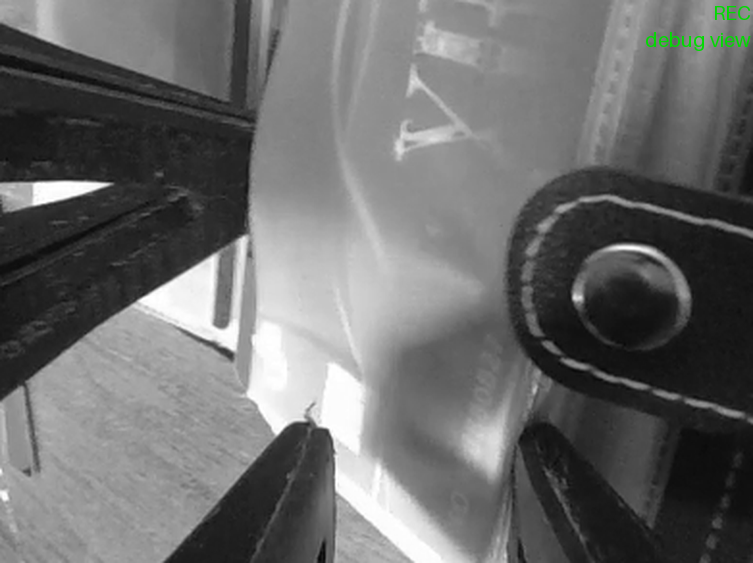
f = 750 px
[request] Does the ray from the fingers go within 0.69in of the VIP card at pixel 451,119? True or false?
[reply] false
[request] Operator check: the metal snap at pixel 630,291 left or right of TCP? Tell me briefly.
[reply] The metal snap at pixel 630,291? right.
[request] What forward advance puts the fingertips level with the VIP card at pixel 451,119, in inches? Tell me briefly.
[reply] Something like 0.5in.
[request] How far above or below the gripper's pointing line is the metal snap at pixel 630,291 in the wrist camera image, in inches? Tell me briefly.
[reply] Move 1.4in up.
